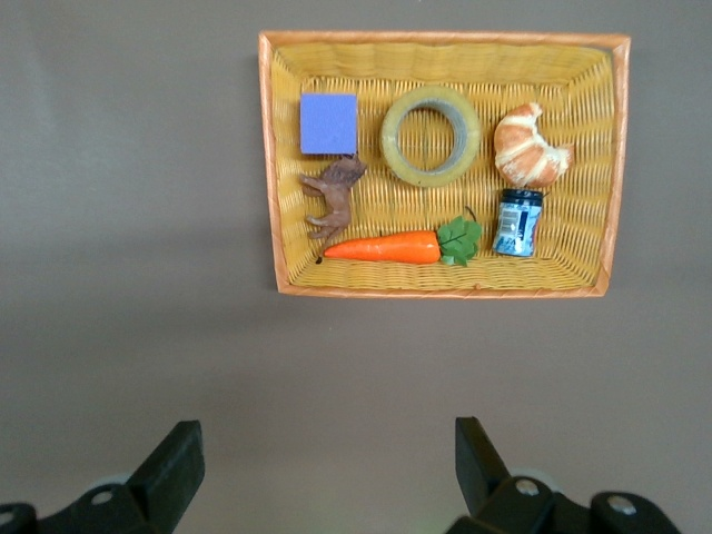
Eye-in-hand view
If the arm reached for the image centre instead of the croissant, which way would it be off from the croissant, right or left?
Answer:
left
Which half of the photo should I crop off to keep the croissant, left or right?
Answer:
left
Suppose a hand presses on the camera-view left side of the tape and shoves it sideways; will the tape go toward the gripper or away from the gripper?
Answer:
away from the gripper
